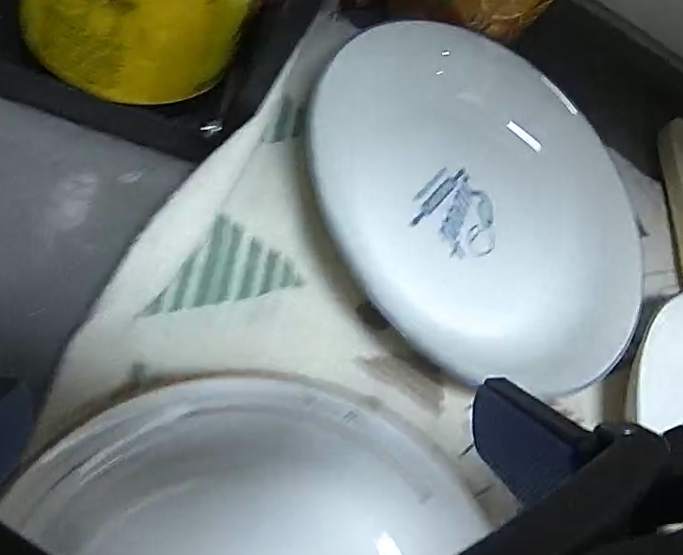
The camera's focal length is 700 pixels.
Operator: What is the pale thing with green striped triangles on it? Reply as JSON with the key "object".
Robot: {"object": "cloth"}
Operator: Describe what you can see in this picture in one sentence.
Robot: Glossy white dishes, one with a blue mark on it, rest on and around a cream cloth with a green striped pattern, with something yellow in the top left and dark gripper jaws at the lower edges.
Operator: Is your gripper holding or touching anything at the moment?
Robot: The gripper doesn't appear to be holding anything; its jaws are apart near the white dishes.
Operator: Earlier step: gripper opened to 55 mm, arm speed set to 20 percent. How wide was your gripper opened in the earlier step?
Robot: The gripper was opened to 55 mm.
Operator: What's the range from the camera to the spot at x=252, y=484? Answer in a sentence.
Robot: It's 24.2 cm away.
